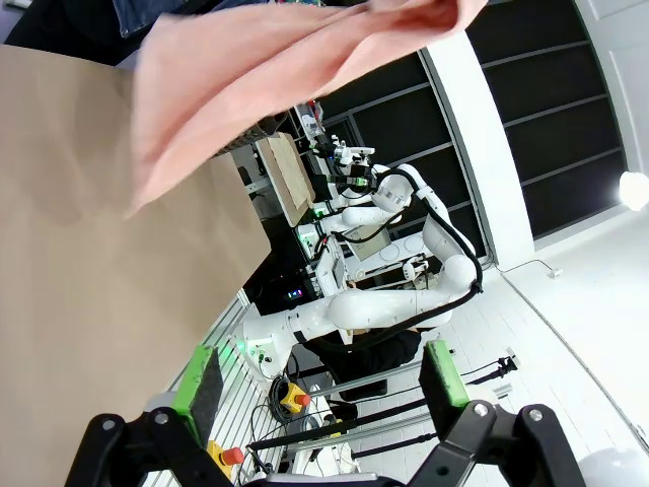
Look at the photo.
**Question:** Looking at this photo, would you say the bare counter at <81, 283> is nearer to the camera than the surface at <505, 312>?
1) No
2) Yes
**Answer:** 2

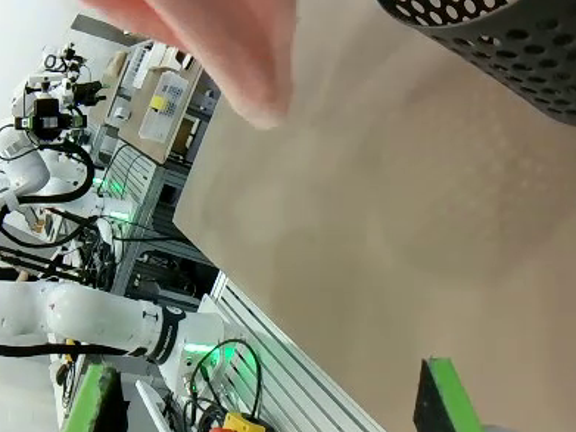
**Question:** Looking at this photo, would you say the surface at <149, 221> is nearer to the camera than the surface at <570, 339>?
1) No
2) Yes
**Answer:** 1

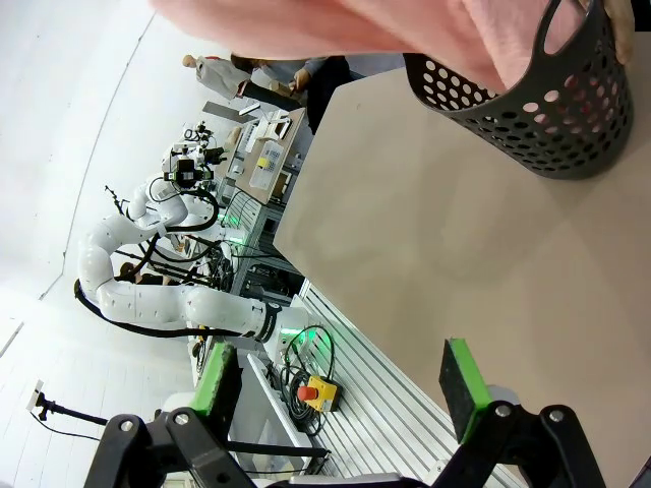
**Question:** Looking at this photo, would you say the basket at <539, 107> is nearer to the camera than the surface at <269, 164>?
1) Yes
2) No
**Answer:** 1

